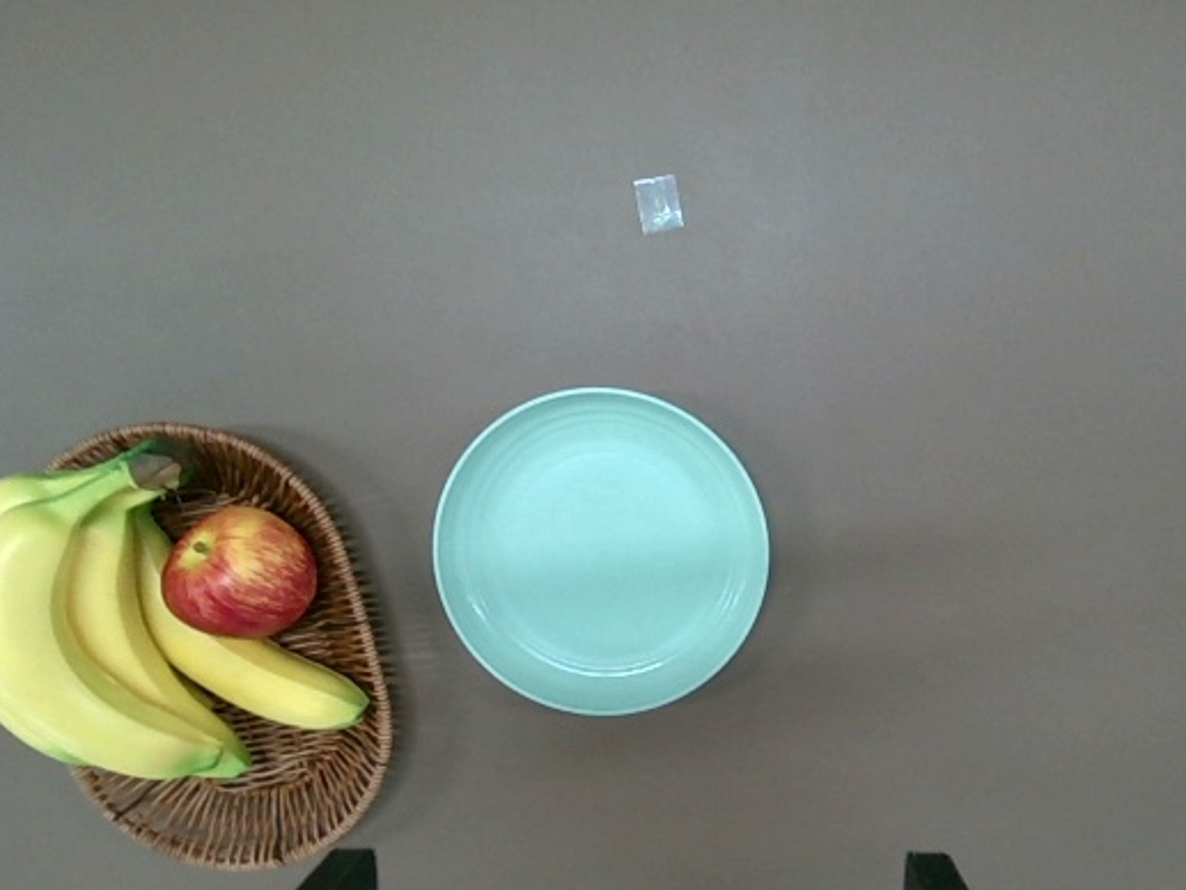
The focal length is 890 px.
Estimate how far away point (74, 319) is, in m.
0.524
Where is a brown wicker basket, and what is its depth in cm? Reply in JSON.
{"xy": [281, 801], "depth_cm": 56.6}
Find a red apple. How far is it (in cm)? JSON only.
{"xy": [239, 572], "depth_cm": 47.7}
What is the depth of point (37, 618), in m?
0.441
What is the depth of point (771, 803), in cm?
58.1
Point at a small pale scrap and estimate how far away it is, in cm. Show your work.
Location: (659, 203)
Endpoints: (654, 176), (663, 231)
Size in the image = sqrt((663 - 654)^2 + (231 - 176)^2) = 56 px
Physical size: about 3.1 cm
Distance from the camera = focal length * physical size / size in the image = 890 * 3.1 / 56 = 49.3 cm
